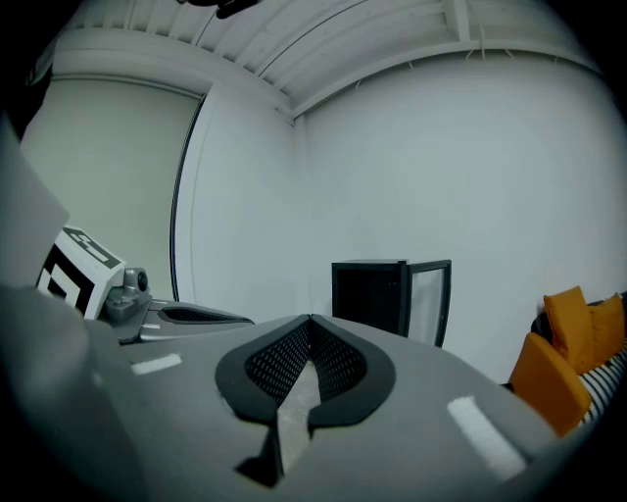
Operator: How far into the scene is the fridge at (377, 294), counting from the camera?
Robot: 842 millimetres
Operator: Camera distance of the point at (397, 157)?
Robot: 909 millimetres
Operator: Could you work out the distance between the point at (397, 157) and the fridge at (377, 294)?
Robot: 982 millimetres
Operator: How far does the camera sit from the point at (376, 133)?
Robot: 985 millimetres
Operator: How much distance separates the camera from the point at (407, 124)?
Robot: 832 millimetres
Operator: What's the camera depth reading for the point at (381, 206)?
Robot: 1002 millimetres
